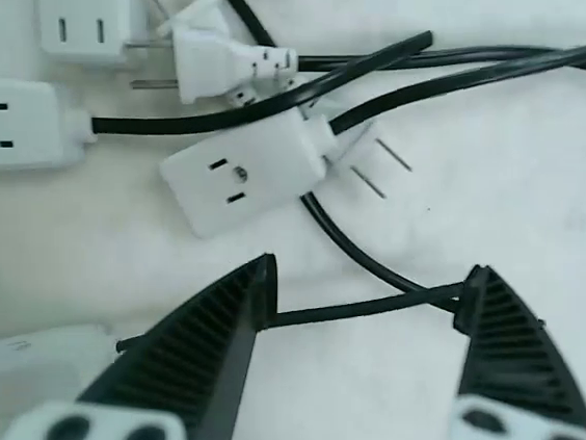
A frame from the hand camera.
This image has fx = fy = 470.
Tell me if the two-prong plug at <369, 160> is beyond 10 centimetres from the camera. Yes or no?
Yes
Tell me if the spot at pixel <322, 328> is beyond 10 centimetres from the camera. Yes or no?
Yes
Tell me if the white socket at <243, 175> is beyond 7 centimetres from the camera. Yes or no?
Yes
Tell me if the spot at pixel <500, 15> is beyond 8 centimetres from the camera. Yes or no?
Yes
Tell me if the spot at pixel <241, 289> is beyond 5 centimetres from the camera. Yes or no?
Yes
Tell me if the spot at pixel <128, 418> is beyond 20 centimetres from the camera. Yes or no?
No
